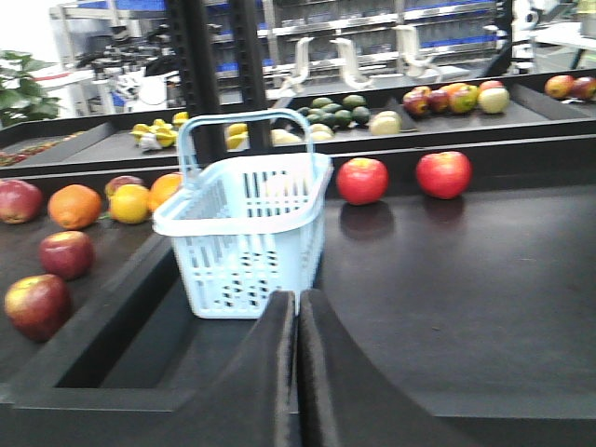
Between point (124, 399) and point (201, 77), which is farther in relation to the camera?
point (201, 77)

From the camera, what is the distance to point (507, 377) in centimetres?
46.0

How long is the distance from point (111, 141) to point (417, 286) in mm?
1509

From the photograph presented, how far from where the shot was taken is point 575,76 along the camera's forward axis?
5.277 feet

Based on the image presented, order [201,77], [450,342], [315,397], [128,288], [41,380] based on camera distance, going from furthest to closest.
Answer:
[201,77] → [128,288] → [450,342] → [41,380] → [315,397]

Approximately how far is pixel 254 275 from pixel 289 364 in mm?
479

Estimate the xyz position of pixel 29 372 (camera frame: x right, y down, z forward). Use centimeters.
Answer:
(-25.5, 15.6, 44.8)

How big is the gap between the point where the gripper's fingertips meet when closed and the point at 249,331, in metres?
0.48

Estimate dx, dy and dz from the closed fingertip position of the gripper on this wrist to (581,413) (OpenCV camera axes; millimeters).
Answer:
(204, 114, 208)

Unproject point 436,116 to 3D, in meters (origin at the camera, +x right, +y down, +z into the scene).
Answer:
(0.473, -0.315, 1.544)

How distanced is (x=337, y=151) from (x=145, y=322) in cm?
67.1

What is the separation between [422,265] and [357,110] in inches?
37.43

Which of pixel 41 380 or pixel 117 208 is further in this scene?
pixel 117 208

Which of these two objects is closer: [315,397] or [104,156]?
[315,397]

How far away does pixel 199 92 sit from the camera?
1.05m

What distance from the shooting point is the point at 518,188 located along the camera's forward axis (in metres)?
0.91

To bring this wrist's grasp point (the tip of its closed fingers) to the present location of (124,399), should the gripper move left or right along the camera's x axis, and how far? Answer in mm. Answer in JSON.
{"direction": "left", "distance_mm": 145}

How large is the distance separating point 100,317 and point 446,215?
0.59 meters

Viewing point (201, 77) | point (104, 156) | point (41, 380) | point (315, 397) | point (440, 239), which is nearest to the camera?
point (315, 397)

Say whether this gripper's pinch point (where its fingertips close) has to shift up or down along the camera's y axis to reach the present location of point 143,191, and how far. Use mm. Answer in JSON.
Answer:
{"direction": "up", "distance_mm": 71}

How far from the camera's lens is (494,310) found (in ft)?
1.84

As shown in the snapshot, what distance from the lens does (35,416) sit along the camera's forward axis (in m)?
0.40

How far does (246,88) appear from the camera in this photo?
3.331 feet

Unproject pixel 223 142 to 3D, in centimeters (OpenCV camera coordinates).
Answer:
(-17.5, -16.8, 112.3)

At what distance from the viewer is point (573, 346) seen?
48.8 centimetres

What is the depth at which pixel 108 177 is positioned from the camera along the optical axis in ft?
3.67

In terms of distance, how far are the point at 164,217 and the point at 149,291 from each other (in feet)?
0.35
